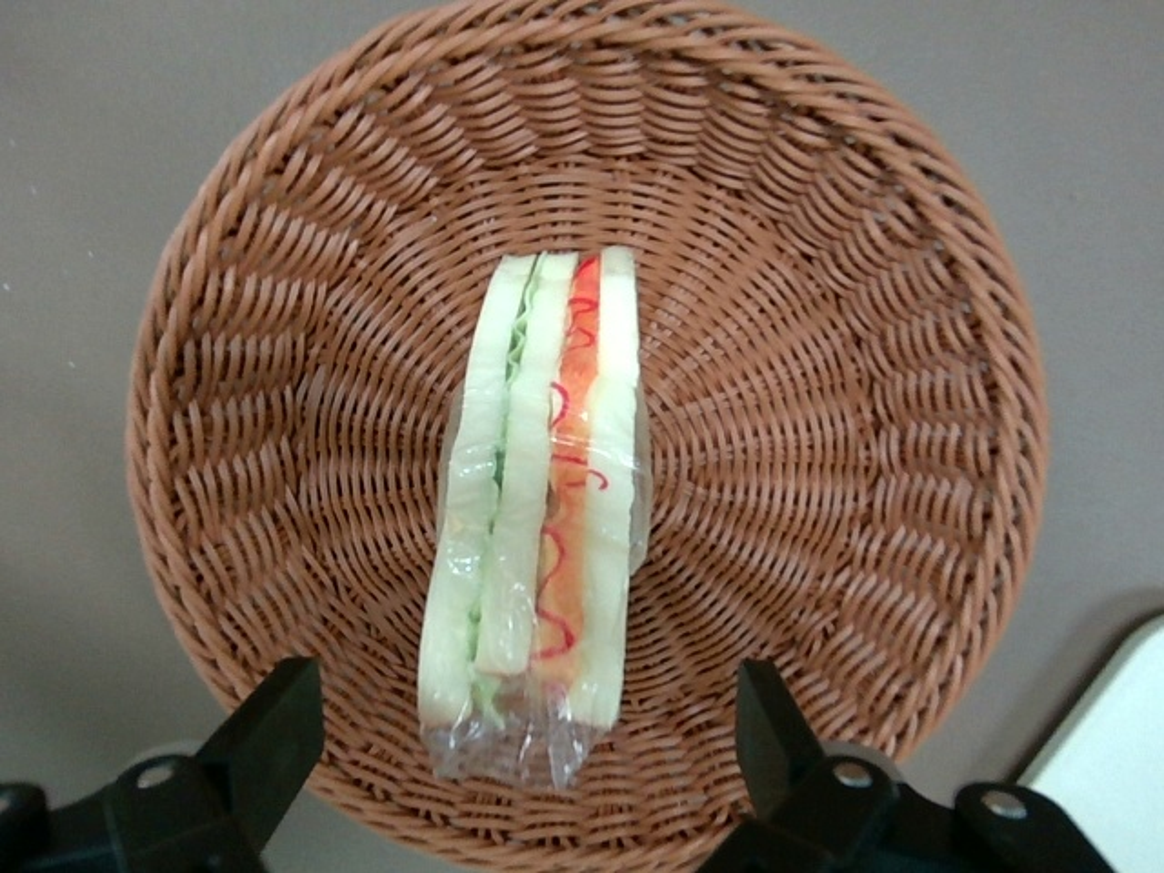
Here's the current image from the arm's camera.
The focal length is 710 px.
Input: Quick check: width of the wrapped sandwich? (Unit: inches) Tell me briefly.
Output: 2.1in, roughly.
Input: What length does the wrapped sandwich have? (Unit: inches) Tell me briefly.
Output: Best guess, 6.1in.
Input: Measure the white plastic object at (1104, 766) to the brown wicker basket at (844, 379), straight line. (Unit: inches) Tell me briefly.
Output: Around 8.2in.
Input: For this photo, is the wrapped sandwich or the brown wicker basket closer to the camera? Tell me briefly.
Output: The wrapped sandwich, I think.
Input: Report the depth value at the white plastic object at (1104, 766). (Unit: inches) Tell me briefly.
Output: Approximately 11.8in.
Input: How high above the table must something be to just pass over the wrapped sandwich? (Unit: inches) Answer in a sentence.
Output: It reaches 5.1in.
